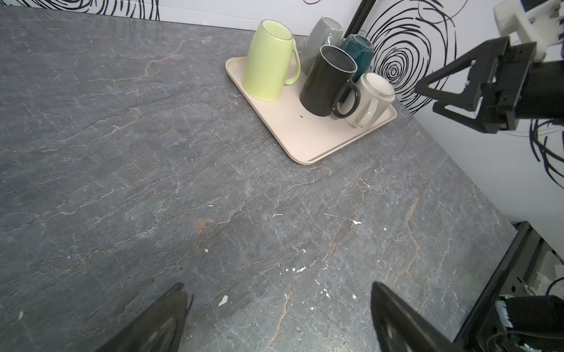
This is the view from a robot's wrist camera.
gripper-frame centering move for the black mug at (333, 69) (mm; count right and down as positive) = [+95, -92]
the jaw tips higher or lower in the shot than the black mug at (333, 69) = lower
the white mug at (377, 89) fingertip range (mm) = 412
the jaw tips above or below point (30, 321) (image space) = above
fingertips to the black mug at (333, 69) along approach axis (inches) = 13
